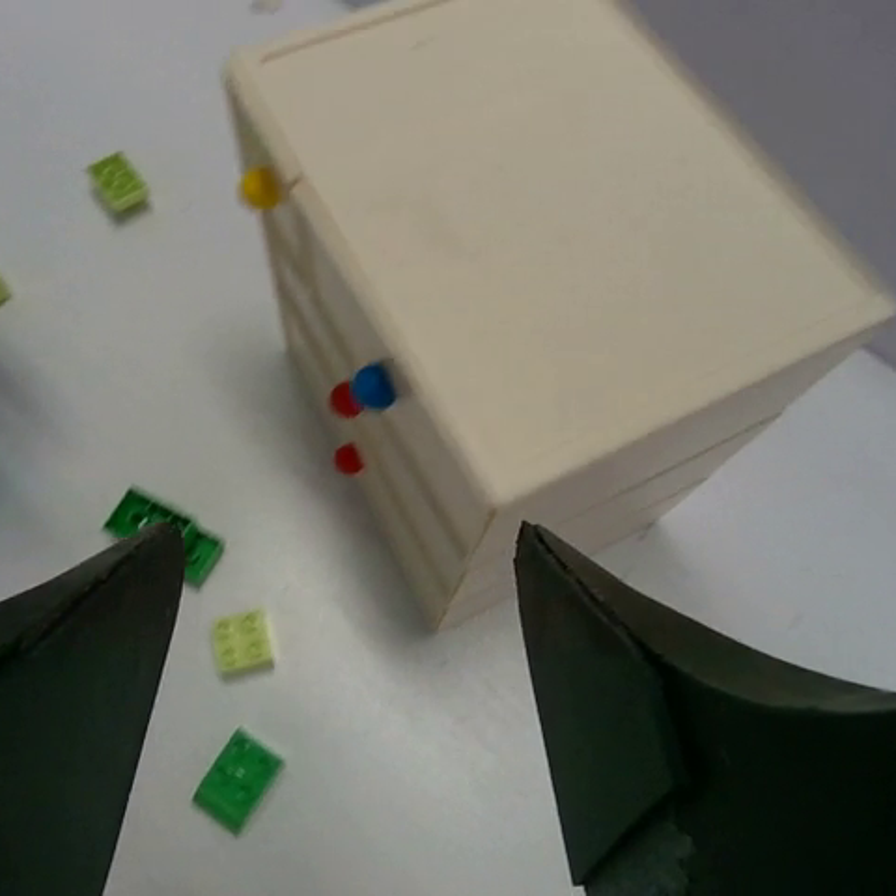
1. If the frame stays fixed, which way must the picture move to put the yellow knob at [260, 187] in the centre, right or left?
right
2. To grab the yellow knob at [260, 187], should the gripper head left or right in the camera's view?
left
